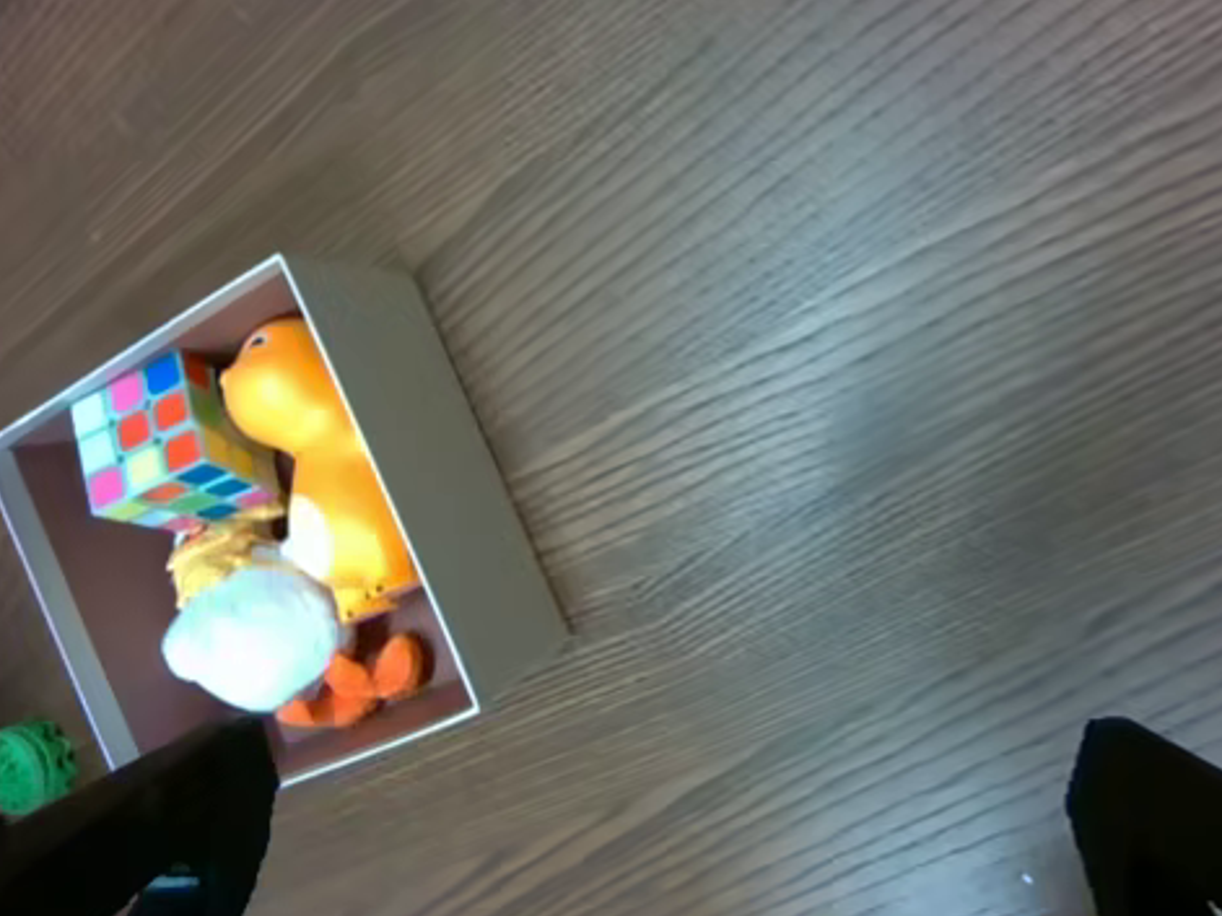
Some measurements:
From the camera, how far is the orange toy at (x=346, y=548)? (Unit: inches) around 13.7 inches
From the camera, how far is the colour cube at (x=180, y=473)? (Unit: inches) around 14.3 inches
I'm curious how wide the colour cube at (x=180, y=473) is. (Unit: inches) around 2.7 inches
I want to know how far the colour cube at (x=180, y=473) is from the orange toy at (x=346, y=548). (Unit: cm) around 8.5 centimetres
